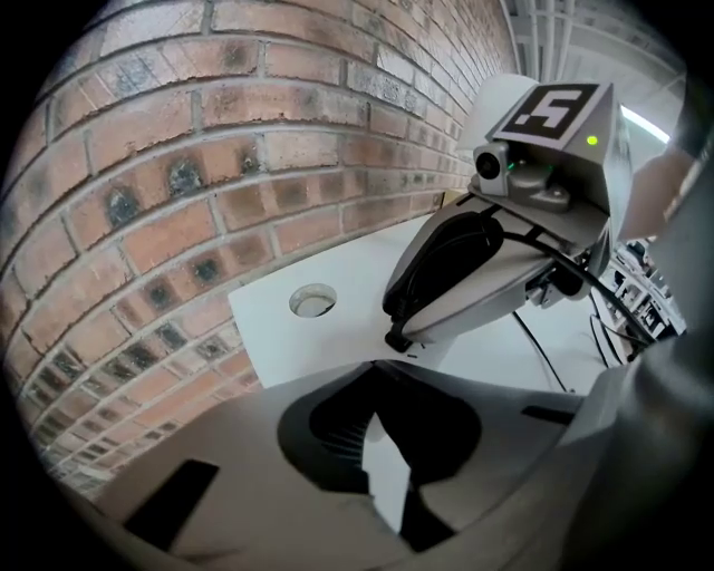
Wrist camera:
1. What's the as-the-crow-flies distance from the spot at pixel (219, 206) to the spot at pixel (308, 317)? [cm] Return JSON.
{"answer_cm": 16.5}
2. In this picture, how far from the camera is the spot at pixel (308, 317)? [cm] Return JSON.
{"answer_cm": 18.0}
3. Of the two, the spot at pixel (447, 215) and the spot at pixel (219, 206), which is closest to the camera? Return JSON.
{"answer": "spot at pixel (447, 215)"}
